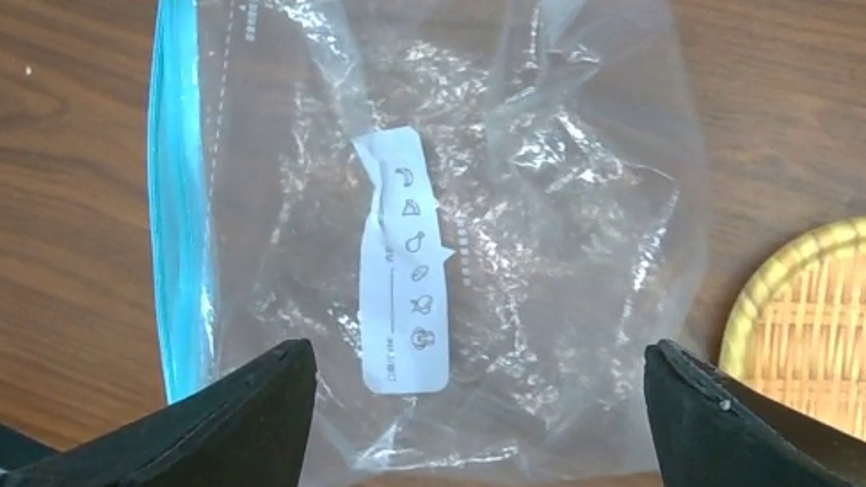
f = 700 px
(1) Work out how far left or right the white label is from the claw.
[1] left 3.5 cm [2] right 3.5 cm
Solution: [1] left 3.5 cm
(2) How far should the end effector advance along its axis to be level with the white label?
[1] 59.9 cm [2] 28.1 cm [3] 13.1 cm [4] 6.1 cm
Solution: [3] 13.1 cm
